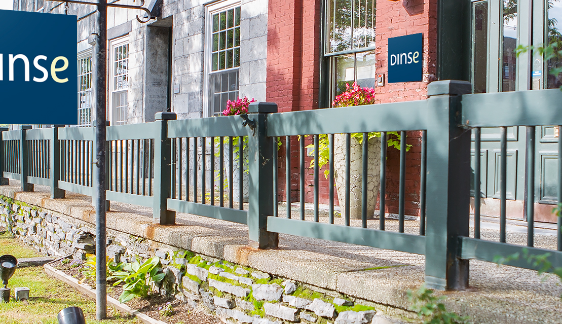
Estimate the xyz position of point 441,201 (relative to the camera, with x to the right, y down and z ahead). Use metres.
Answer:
(0.81, 0.20, 3.13)

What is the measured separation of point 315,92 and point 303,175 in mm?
3808

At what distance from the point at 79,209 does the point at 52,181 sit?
1.48 m

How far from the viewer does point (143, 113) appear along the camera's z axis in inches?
490

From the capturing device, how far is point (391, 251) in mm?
4837

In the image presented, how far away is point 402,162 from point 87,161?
17.0 ft

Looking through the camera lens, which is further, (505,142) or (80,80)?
(80,80)

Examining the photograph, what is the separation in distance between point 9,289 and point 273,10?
4617 millimetres

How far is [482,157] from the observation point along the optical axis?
21.2 ft

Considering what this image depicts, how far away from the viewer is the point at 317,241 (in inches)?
212

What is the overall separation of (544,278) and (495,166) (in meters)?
3.79

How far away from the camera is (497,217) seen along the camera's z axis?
238 inches

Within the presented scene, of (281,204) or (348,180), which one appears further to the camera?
(281,204)

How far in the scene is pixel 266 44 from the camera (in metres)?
8.62

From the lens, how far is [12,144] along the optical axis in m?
11.0

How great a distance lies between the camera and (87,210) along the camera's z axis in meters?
7.31

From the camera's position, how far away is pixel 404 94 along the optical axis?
21.5 ft

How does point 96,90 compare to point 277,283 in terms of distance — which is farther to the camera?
point 96,90

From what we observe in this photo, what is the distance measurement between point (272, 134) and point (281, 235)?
55.7 inches

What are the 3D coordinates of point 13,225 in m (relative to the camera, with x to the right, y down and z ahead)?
(-4.30, 1.01, 10.61)

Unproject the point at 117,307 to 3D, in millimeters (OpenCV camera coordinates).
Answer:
(-1407, 1252, 5663)

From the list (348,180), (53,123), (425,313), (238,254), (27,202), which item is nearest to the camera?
(425,313)

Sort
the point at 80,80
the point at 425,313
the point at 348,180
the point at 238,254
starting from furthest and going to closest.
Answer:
the point at 80,80
the point at 238,254
the point at 348,180
the point at 425,313
